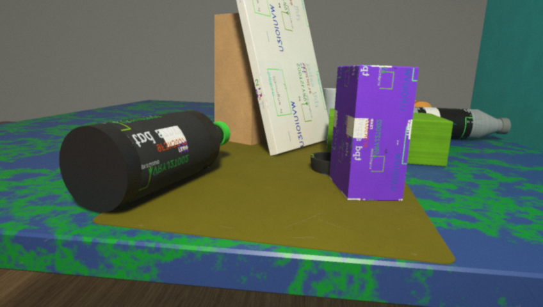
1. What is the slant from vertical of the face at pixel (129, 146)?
36 deg
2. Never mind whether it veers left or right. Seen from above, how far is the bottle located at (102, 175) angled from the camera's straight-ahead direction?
20 deg
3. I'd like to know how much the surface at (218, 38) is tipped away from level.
90 deg
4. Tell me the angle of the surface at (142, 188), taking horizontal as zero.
60 deg
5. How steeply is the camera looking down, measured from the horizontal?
13 deg
